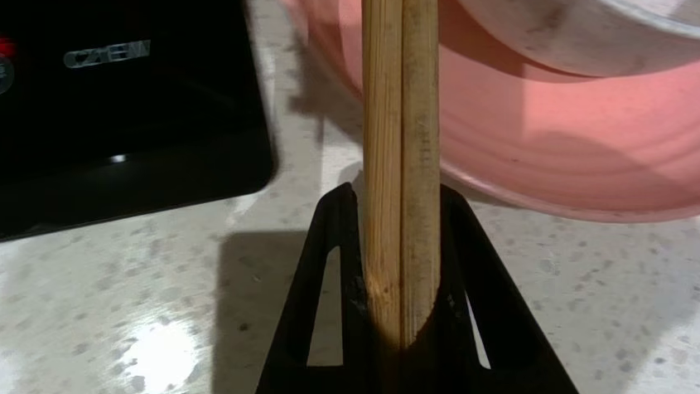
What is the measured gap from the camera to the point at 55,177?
0.153 metres

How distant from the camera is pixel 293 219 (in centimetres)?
15.4

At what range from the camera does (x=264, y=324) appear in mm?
149

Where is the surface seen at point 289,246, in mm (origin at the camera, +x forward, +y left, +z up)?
(153, 17, -14)

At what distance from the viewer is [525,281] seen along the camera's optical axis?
0.516 ft

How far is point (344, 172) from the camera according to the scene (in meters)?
0.157

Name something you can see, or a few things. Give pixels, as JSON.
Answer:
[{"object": "speckled tabletop", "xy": [55, 356]}, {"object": "pink plate", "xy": [594, 148]}, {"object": "chopsticks", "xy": [401, 131]}]

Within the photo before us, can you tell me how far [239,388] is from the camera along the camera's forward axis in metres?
0.146

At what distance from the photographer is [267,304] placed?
15.0 cm

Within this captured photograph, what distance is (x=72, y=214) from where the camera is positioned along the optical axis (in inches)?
5.98

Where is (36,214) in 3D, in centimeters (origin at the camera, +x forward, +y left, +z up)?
(15.2, 9.0, -0.5)
